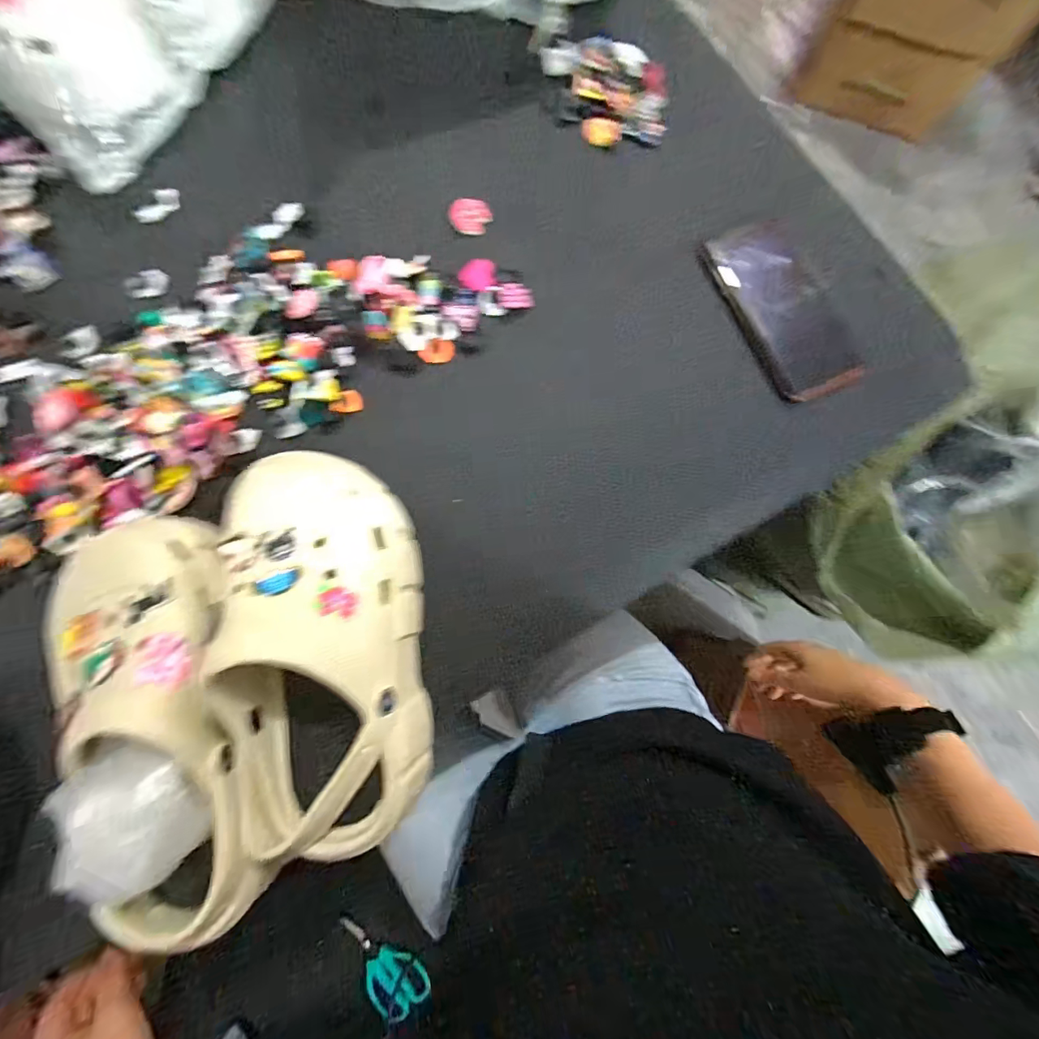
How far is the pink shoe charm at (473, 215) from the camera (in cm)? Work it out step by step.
Opposite edges: (447, 217), (493, 217)
True span ≈ 4.1 cm
Span in the image = 493 - 447 = 46 px
Focal length ≈ 460 px
Depth = focal length * true span / span in the image = 460 * 4.1 / 46 = 41.0 cm
